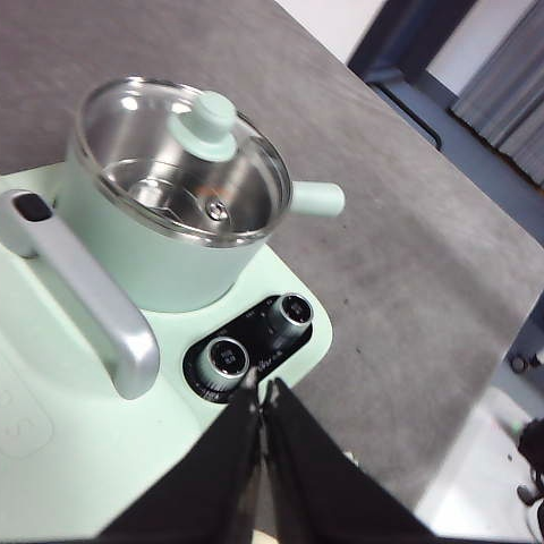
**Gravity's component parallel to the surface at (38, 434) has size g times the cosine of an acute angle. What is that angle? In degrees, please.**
89 degrees

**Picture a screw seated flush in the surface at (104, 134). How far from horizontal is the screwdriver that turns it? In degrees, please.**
48 degrees

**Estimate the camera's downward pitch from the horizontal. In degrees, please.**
42 degrees

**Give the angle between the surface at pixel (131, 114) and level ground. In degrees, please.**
33 degrees

